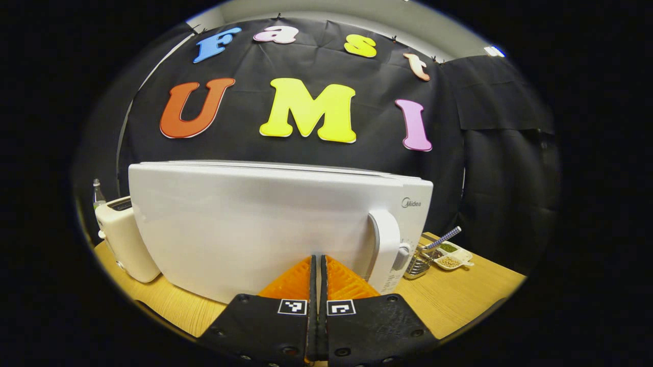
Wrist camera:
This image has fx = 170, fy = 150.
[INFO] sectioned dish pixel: (451, 257)
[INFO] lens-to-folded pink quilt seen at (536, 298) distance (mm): Not in the image.
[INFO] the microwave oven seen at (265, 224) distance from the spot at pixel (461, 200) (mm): 900
